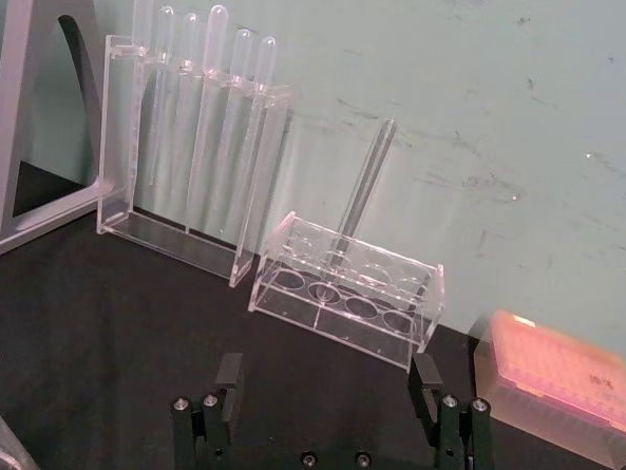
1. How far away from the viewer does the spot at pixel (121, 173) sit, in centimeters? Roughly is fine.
Close to 42 centimeters.
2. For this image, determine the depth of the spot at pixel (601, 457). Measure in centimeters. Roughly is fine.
33 centimeters.
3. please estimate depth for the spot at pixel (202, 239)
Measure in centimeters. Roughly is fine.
45 centimeters, roughly.
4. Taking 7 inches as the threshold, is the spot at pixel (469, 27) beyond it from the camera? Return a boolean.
True
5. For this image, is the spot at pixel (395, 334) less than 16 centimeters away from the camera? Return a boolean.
False
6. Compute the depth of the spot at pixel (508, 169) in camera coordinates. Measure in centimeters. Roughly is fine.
36 centimeters or so.
